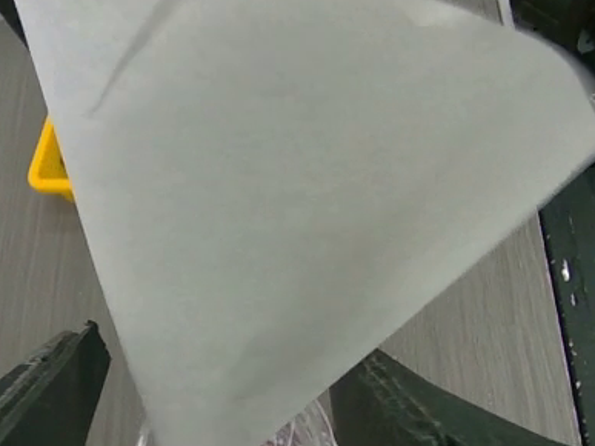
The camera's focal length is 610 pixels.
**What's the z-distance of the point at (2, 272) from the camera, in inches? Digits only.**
24.8

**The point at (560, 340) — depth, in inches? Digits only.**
19.1

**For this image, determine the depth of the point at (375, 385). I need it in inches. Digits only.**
4.3

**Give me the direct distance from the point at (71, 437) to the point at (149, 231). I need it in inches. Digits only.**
1.9

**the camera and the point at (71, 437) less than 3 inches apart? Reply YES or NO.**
NO.

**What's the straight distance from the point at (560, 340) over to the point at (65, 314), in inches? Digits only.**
17.8

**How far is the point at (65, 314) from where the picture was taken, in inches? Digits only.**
23.2

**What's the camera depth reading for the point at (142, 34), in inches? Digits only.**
4.3

